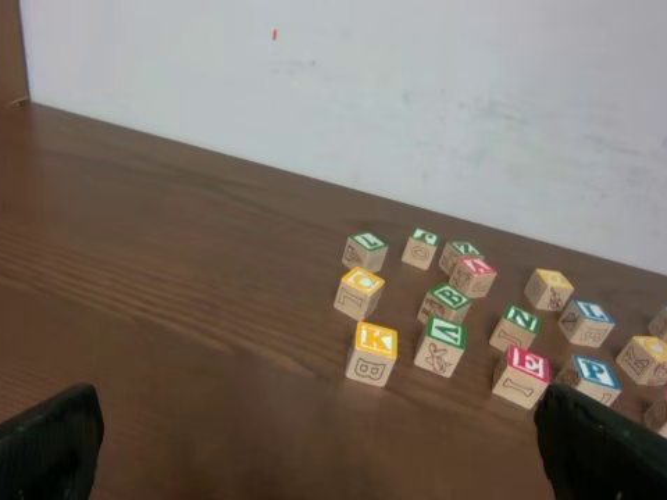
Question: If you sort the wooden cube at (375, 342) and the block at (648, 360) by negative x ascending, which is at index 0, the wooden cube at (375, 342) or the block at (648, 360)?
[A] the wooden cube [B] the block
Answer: B

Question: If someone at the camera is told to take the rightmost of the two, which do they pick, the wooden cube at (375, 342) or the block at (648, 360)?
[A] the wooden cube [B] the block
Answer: B

